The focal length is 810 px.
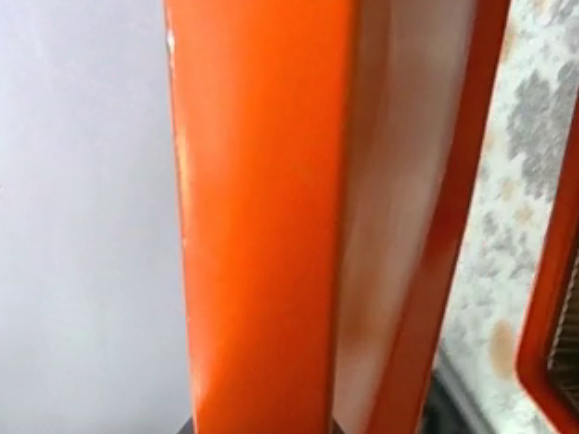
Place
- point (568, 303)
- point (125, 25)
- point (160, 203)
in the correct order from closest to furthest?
point (568, 303) < point (125, 25) < point (160, 203)

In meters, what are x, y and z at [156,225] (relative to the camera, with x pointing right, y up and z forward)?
(-0.129, -0.009, 0.781)

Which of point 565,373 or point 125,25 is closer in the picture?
point 565,373

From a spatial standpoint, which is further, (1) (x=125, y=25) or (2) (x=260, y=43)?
(1) (x=125, y=25)

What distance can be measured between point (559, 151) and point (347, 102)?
449mm

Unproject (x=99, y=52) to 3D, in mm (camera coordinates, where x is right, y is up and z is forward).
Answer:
(-164, 139, 705)

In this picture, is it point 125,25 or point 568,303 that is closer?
point 568,303

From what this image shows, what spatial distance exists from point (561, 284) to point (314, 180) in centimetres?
38.2

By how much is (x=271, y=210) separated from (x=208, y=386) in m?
0.023

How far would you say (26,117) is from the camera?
0.714 meters

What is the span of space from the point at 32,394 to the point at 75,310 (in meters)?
0.114

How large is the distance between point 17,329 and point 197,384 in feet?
2.511

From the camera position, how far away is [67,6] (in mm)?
684

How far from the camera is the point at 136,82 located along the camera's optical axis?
72.1cm

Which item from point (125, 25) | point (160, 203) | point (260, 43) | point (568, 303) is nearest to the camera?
point (260, 43)

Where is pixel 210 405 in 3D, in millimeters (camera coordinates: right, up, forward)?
(-9, -21, 87)

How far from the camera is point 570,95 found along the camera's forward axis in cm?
48.1

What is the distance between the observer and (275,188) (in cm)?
7.4

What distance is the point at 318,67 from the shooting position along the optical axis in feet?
0.226

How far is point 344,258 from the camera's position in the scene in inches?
3.08

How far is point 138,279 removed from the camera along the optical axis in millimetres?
802

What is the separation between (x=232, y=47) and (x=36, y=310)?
776 millimetres

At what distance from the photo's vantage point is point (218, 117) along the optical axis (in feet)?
0.235
